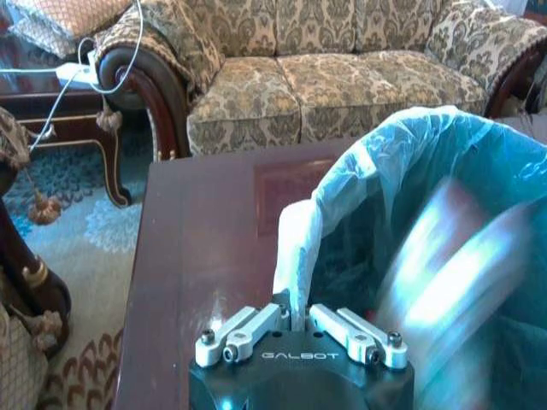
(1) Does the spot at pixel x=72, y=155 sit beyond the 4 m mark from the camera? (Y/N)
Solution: N
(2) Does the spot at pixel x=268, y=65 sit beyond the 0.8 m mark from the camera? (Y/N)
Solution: Y
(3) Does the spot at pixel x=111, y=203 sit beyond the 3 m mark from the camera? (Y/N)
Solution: N
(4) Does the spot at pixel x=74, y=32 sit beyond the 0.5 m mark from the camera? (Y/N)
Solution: Y
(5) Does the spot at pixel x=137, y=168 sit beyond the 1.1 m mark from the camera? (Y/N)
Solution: Y
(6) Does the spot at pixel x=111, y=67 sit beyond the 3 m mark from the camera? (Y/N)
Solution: N
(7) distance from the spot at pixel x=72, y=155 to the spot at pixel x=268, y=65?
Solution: 1.25 m
